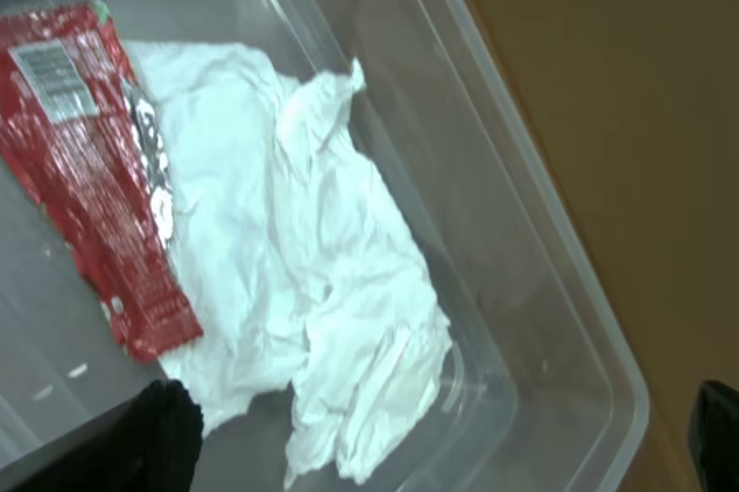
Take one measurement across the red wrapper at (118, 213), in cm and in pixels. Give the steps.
Actual span ≈ 13.6 cm
Edge pixels: (14, 17), (186, 341)
Span in pixels = √((186 - 14)² + (341 - 17)²) = 367 px
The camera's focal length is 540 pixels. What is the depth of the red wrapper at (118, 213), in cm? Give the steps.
Distance = focal length × actual span / span in pixels = 540 × 13.6 / 367 = 20.0 cm
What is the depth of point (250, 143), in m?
0.239
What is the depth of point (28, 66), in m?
0.195
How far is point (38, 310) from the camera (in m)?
0.194
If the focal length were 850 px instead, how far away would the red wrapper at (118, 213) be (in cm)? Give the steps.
Distance = focal length × actual span / span in pixels = 850 × 13.6 / 367 = 31.5 cm
